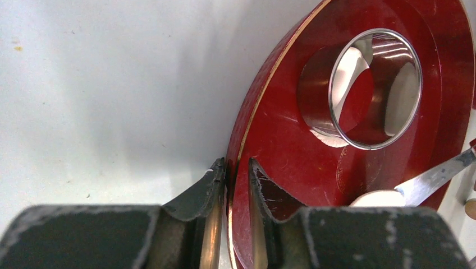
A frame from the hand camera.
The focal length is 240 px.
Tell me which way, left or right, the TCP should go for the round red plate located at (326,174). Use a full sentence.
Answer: Compared with the jaws, the round red plate located at (326,174) is off to the right.
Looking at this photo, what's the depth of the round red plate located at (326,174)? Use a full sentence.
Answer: From the viewpoint of this photo, the round red plate located at (326,174) is 0.200 m away.
